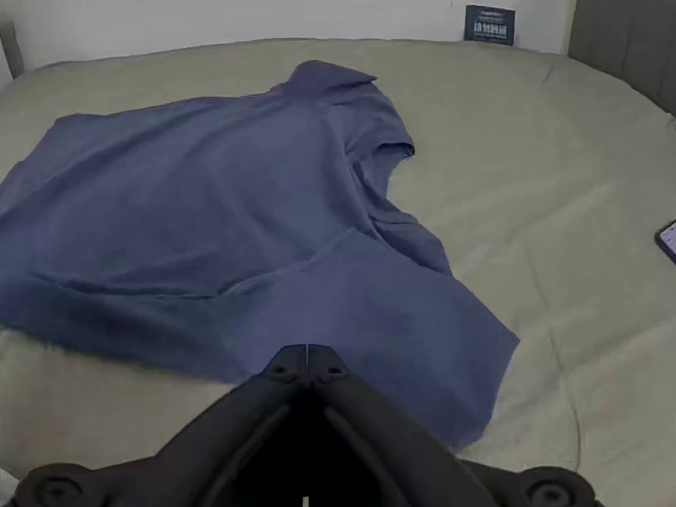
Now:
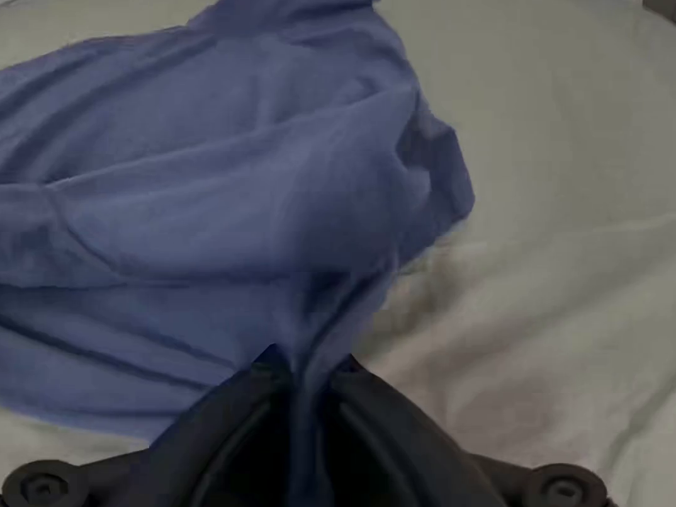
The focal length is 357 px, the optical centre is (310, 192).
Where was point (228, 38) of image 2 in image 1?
[298, 101]
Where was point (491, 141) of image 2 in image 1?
[438, 143]
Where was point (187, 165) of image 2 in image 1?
[306, 153]
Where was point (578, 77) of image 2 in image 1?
[491, 111]
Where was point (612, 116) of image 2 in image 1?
[509, 128]
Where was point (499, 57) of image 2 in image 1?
[444, 106]
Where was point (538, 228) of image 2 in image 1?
[460, 170]
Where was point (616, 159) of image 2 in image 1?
[506, 145]
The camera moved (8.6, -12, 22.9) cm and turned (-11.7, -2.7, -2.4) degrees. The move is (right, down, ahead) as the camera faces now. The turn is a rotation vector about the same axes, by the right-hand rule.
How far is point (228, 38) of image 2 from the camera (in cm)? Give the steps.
Match in image 1: (298, 101)
Lens distortion: too large to triangulate
Depth ~ 29.0 cm
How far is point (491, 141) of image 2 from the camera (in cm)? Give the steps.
Match in image 1: (438, 143)
Lens distortion: too large to triangulate
Depth ~ 21.0 cm
